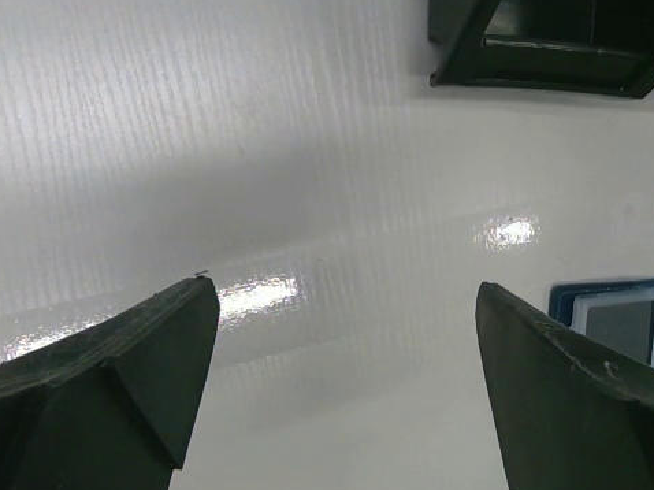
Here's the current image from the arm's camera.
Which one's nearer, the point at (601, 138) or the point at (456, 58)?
point at (456, 58)

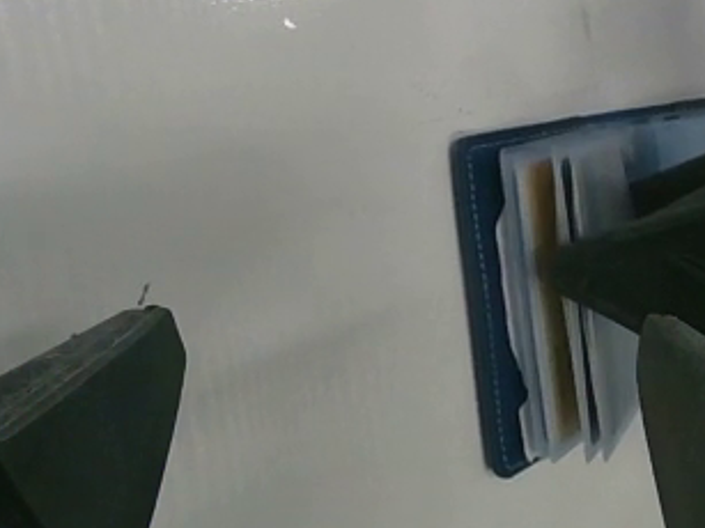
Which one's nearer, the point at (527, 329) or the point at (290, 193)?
point at (290, 193)

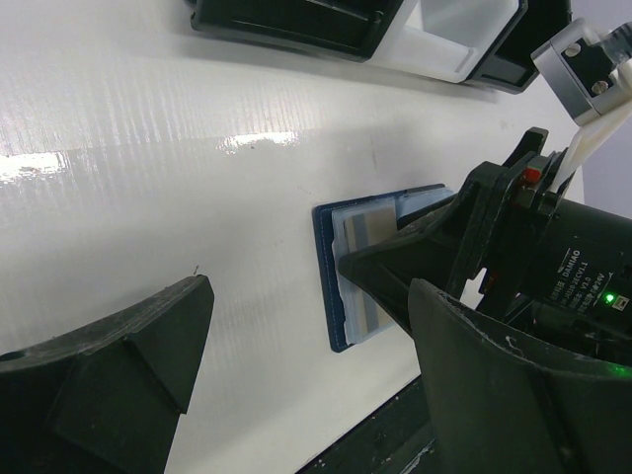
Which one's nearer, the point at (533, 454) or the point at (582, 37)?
point at (533, 454)

